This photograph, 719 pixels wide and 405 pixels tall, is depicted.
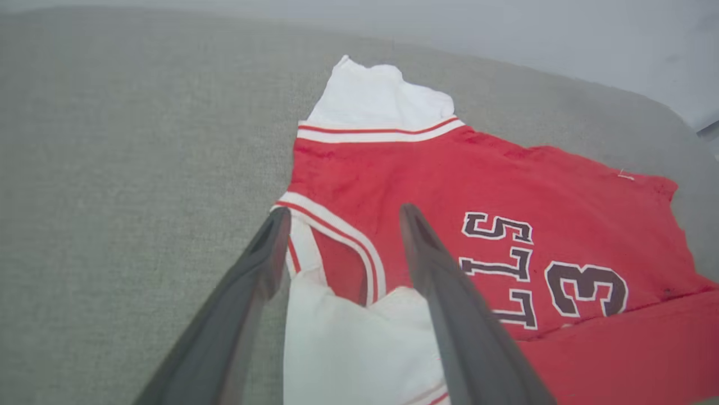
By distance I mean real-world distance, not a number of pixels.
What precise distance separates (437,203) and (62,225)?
0.272 m

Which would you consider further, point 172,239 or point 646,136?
point 646,136

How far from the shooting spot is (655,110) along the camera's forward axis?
0.471 meters

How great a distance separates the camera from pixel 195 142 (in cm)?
22.2

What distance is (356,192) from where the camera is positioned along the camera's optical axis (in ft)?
0.737

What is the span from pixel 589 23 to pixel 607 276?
560 mm

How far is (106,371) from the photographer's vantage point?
0.144 meters

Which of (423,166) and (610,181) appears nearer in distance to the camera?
(423,166)

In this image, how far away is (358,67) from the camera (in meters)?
0.306

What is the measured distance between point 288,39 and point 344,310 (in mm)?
310

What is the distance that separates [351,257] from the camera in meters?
0.201

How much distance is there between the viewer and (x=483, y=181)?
263mm

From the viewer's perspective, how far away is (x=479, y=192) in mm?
255

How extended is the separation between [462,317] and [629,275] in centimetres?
30.7

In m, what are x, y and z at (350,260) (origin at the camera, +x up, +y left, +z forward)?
(-0.049, 0.005, 0.200)

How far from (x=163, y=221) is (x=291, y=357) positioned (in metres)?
0.126

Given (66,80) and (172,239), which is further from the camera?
(66,80)

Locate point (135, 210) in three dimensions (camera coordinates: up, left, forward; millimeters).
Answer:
(-12, 154, 186)

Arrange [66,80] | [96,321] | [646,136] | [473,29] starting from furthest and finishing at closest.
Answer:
[473,29]
[646,136]
[66,80]
[96,321]

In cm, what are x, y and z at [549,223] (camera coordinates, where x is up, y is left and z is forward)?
(-2.9, -18.1, 25.7)

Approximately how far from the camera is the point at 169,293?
16.7cm

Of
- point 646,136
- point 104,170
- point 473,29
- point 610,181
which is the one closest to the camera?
point 104,170

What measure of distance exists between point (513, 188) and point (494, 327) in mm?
242
